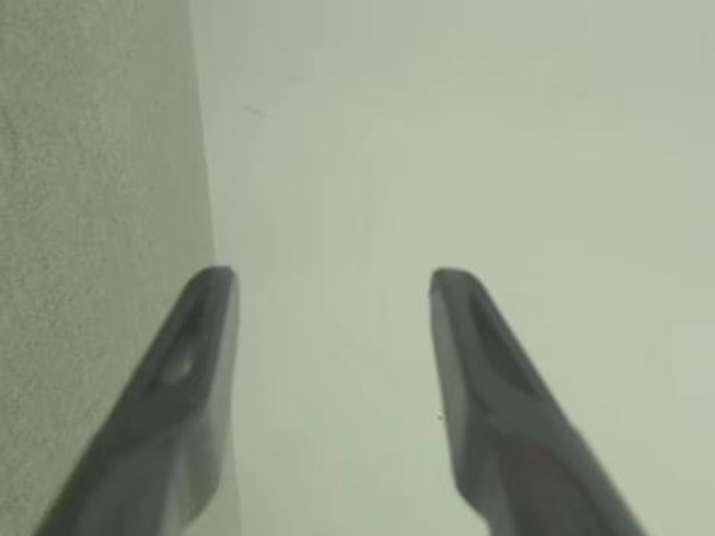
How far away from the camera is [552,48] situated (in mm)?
577

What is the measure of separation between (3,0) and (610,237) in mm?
522

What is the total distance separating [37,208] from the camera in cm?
22.1

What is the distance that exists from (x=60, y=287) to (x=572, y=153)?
45.9 centimetres

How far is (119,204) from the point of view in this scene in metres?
0.290

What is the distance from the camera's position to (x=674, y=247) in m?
0.623

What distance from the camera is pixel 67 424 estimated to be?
251mm

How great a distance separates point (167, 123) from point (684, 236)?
0.445 meters

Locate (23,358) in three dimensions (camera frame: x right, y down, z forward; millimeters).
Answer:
(-102, 28, 220)

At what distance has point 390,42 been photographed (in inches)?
22.69

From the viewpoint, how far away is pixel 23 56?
0.683ft

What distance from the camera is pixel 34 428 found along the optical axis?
0.230 metres

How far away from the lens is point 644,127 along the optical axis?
1.941 feet

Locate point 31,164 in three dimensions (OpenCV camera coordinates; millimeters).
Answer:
(-98, -31, 216)

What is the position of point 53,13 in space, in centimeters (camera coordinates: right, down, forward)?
(-9.5, -8.0, 22.6)
